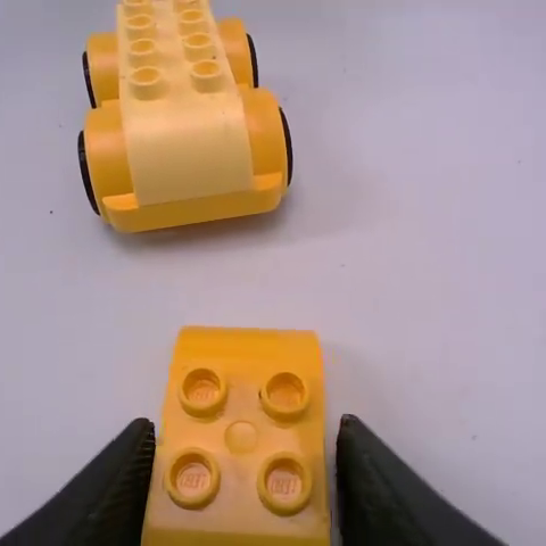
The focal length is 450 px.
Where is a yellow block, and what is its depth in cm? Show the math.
Location: (239, 480)
Edges: (159, 436), (323, 436)
Apparent size = 323 − 159 = 164 px
Actual size ≈ 3.0 cm
Distance from the camera = focal length × actual size ÷ apparent size = 450 × 3.0 ÷ 164 = 8.2 cm
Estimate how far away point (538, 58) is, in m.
0.20
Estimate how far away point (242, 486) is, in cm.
7.8
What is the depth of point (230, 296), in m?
0.13
